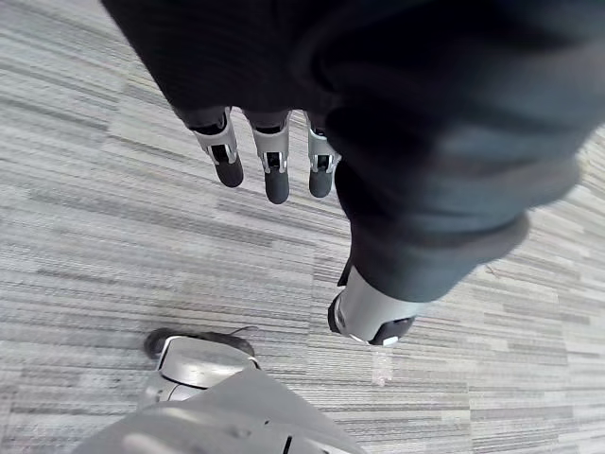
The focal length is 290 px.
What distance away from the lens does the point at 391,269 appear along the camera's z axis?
77 mm

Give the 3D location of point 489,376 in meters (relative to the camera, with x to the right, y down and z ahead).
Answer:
(0.498, 0.395, 0.791)

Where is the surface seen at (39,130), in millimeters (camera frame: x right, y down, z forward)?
(-467, -181, 473)

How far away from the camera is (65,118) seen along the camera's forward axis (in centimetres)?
49.2

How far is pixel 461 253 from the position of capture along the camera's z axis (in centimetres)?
7.0

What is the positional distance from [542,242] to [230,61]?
1.339 m

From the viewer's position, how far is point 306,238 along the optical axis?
2.067ft

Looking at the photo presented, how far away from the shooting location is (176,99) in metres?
0.082

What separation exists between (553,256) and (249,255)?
3.827 feet

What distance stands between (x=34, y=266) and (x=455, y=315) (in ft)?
3.021

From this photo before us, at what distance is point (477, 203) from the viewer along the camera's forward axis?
0.197 ft

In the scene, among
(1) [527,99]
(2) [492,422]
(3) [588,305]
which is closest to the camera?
(1) [527,99]

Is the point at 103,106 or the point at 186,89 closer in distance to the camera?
the point at 186,89

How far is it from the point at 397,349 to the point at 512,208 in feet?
2.293

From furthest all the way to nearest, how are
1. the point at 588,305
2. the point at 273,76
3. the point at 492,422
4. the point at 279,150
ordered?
the point at 588,305 → the point at 492,422 → the point at 279,150 → the point at 273,76

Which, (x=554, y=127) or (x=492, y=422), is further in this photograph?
(x=492, y=422)

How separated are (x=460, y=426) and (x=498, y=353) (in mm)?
244

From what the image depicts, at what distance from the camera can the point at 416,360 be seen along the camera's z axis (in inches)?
27.56

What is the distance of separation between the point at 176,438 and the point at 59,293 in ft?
1.436

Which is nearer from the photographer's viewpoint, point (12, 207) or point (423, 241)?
point (423, 241)

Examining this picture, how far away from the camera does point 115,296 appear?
1.530ft

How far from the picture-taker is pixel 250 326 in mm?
540

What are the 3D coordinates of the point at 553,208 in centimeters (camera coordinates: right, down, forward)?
(100.2, -11.6, 116.4)
